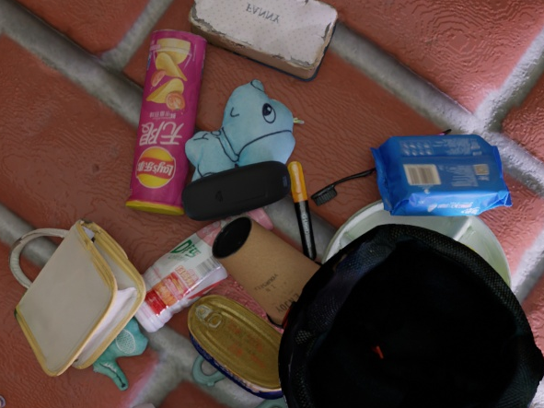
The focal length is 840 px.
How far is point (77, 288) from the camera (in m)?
0.967
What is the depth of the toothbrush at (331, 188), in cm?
102.7
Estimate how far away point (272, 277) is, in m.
0.922
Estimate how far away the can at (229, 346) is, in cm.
99.2
